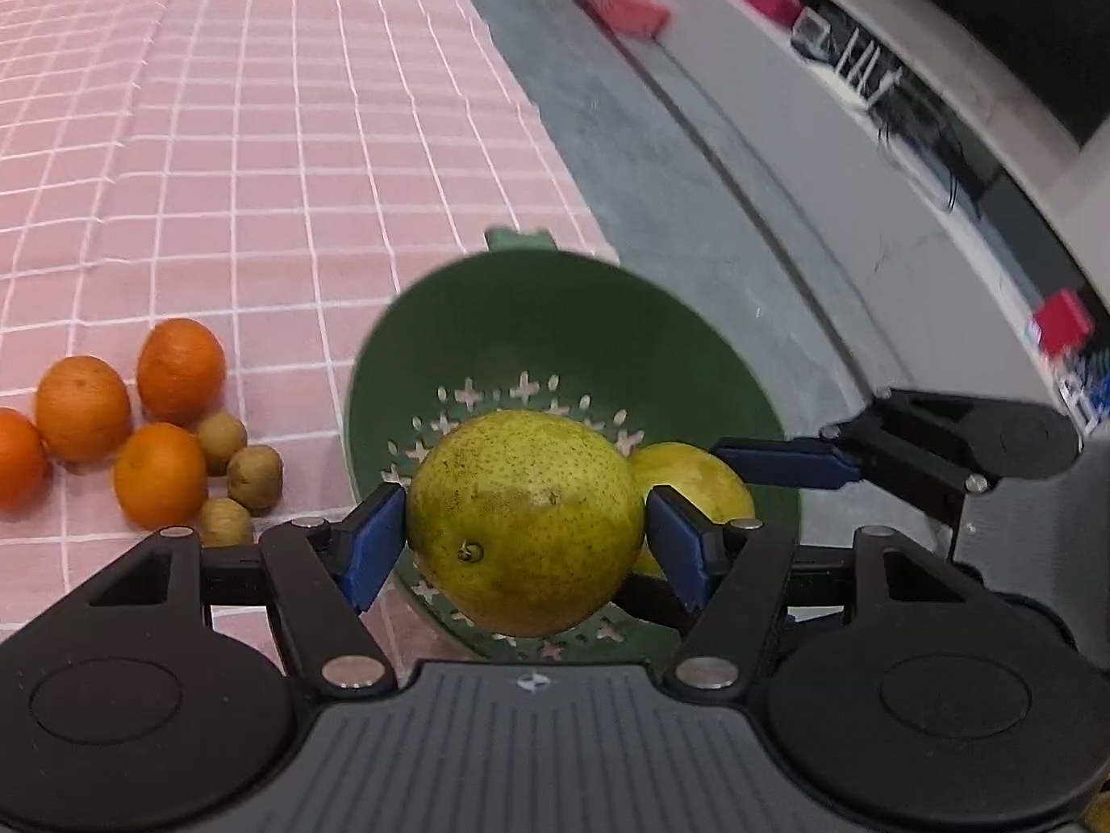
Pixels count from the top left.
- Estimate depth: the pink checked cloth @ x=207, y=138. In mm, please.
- approximately 353 mm
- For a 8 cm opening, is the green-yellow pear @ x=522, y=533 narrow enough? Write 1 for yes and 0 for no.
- 1
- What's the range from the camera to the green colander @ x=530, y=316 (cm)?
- approximately 28.9 cm
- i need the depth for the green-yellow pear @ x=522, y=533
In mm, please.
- approximately 123 mm
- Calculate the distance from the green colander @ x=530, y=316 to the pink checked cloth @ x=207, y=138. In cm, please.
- approximately 26.6 cm
